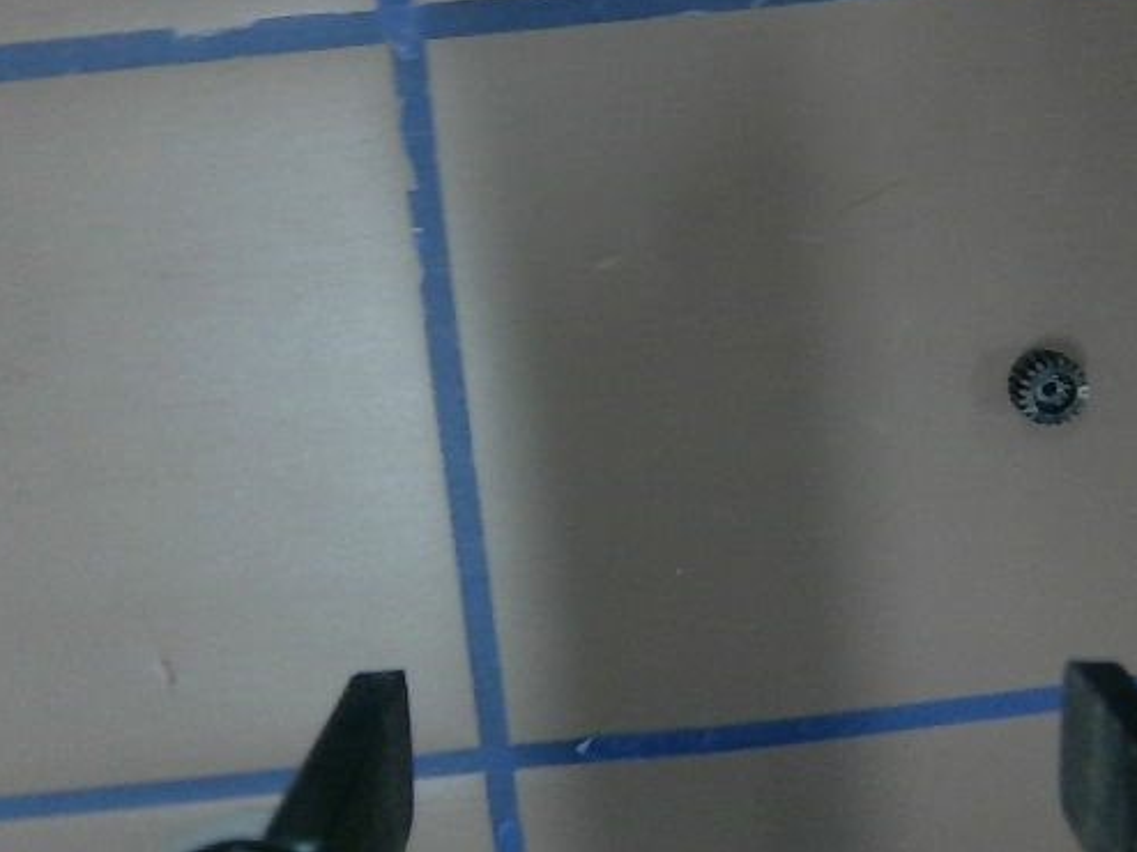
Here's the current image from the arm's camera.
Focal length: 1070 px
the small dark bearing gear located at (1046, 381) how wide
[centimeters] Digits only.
2.5
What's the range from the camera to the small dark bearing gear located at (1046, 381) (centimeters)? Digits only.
33.0
